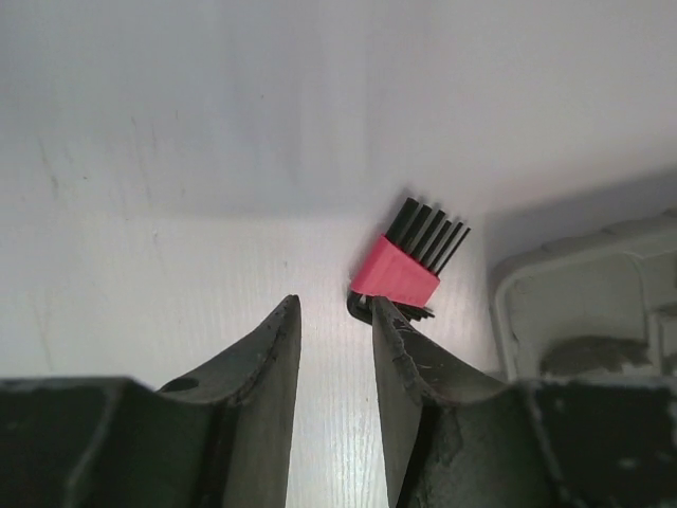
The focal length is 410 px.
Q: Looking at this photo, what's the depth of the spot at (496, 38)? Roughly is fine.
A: 6 in.
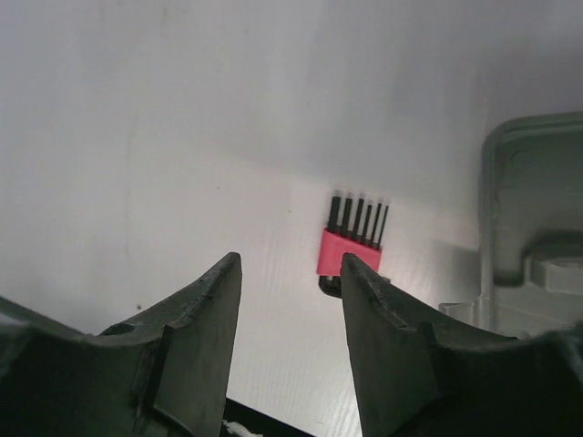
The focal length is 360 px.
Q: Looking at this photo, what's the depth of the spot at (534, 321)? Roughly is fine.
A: 7 in.
